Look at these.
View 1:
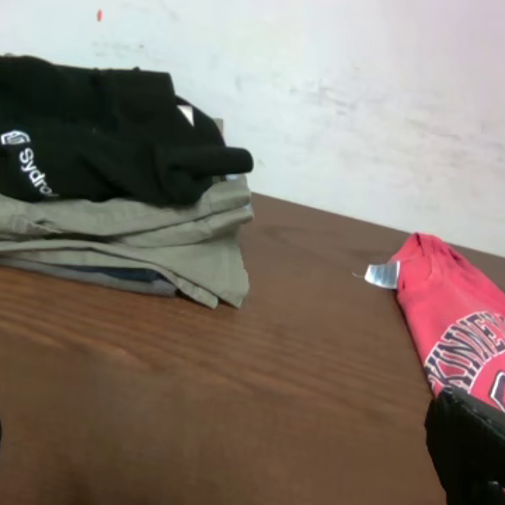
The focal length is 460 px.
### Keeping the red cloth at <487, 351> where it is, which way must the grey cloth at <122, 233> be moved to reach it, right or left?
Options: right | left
right

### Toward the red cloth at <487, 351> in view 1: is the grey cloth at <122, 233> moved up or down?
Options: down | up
down

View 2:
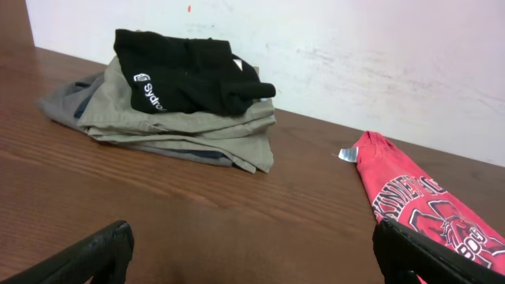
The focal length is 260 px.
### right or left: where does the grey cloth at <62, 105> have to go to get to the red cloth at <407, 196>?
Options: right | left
right

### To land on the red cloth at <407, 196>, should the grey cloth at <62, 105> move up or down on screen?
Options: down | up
down

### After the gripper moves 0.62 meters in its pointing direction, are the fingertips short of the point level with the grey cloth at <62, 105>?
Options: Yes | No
No

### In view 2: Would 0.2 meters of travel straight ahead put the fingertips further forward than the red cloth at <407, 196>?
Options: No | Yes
No

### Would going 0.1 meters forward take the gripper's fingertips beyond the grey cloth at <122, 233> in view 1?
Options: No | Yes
No

